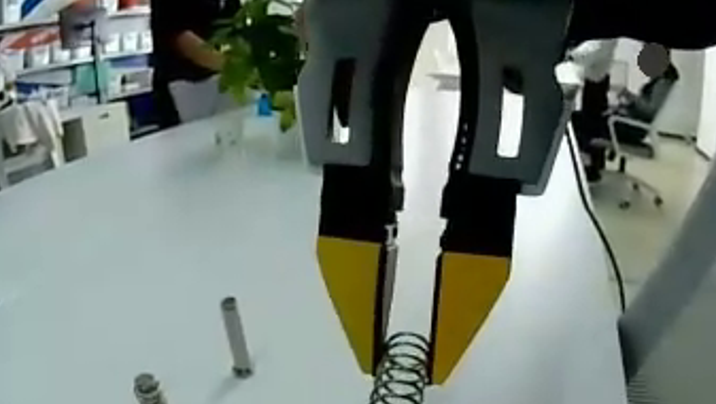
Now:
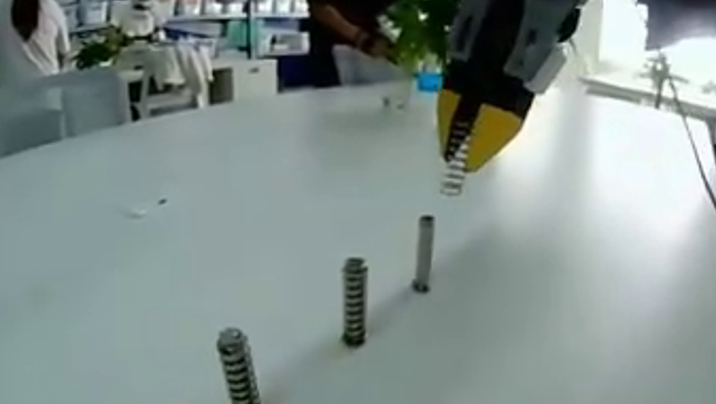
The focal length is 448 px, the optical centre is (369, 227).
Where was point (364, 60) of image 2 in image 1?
[204, 94]
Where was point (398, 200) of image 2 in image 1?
[226, 259]
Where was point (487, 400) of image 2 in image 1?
out of view
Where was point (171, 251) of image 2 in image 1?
[2, 362]
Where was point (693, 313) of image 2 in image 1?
[566, 336]
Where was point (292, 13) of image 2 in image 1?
[139, 50]
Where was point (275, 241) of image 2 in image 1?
[98, 334]
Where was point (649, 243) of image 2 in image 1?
hidden
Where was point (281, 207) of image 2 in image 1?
[107, 288]
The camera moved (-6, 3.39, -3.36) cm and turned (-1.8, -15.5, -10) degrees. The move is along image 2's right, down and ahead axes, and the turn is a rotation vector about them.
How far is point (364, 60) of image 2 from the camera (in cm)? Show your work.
Same point in image 1: (204, 94)
Lens distortion: too large to triangulate
Estimated depth ≈ 143.5 cm
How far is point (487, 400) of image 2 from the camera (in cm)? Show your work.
Same point in image 1: out of view, so can't triangulate
Estimated depth ≈ 23.4 cm
